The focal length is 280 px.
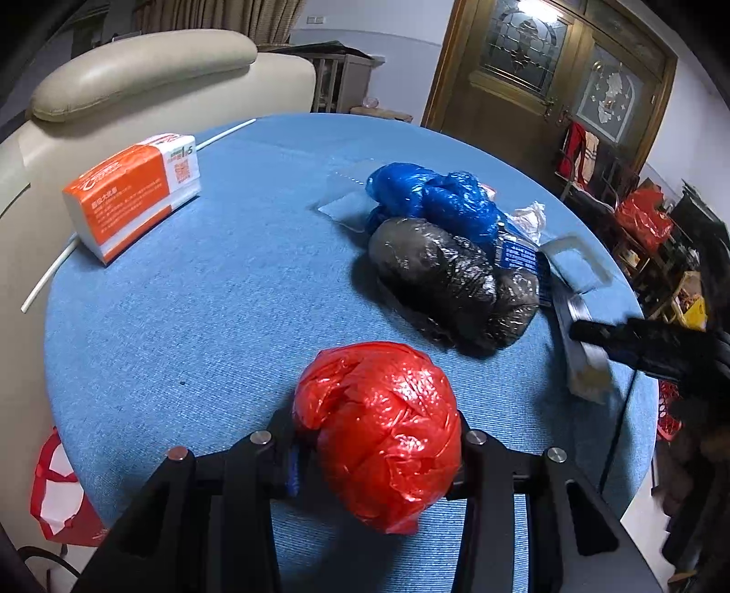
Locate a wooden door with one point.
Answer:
(547, 68)

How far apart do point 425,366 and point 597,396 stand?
14.8 cm

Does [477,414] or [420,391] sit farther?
[477,414]

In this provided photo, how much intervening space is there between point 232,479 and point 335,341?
0.362ft

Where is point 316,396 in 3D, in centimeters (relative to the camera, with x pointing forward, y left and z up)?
(8.3, 1.4, -2.6)

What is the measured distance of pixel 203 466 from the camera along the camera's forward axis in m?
0.07

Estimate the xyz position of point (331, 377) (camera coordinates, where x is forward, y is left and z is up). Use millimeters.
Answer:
(87, 10, -21)

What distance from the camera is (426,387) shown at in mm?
83

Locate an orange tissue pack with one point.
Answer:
(132, 192)

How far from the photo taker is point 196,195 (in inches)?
9.73

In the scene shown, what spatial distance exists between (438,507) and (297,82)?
97.1cm

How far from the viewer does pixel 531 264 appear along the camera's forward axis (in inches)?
8.46

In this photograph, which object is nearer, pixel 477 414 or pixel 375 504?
pixel 375 504

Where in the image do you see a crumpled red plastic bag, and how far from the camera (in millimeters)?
(378, 433), 68 millimeters

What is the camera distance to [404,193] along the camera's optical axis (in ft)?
0.62

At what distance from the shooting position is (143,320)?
5.70 inches

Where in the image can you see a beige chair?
[136,77]

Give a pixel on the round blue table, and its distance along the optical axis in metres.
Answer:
[205,319], 0.156 metres

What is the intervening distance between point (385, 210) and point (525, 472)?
19.6 centimetres

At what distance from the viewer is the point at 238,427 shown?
0.396 ft

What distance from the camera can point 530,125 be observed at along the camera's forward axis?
175.6cm

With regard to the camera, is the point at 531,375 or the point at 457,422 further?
the point at 531,375
